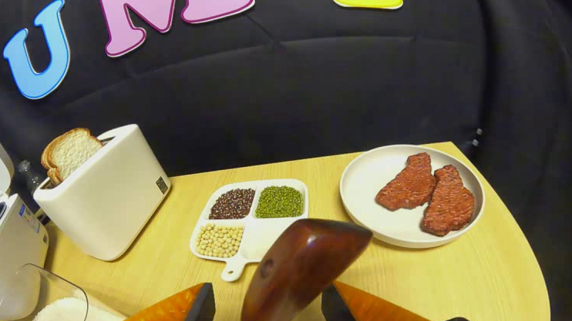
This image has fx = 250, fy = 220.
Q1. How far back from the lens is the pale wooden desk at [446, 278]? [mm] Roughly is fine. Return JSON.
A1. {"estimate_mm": 189}

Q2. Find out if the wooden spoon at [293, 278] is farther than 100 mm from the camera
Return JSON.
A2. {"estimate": false}

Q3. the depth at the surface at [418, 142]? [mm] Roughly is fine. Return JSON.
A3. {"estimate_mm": 580}

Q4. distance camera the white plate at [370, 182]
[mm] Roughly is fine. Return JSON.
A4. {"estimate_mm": 343}

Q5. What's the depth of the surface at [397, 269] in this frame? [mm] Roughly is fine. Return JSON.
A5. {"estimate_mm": 218}

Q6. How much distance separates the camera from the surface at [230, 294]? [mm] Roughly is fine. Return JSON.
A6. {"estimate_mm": 228}

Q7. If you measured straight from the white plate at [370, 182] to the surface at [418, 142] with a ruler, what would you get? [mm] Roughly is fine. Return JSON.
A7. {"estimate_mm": 341}

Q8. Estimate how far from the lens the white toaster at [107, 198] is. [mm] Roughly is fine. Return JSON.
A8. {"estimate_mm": 287}

